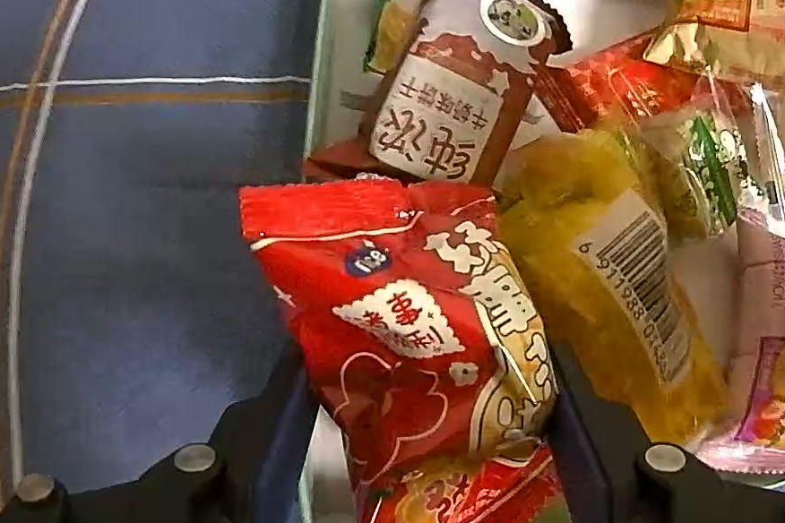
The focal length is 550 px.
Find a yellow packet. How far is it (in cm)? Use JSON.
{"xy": [615, 307], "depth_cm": 12.4}
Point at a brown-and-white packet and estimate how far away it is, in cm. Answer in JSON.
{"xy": [462, 101], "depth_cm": 15.6}
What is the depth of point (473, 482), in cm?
9.5
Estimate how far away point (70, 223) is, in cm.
16.6
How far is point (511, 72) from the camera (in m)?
0.16
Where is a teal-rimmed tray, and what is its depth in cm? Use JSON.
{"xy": [328, 30], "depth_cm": 18.1}
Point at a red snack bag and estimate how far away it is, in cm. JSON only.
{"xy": [427, 361], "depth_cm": 9.4}
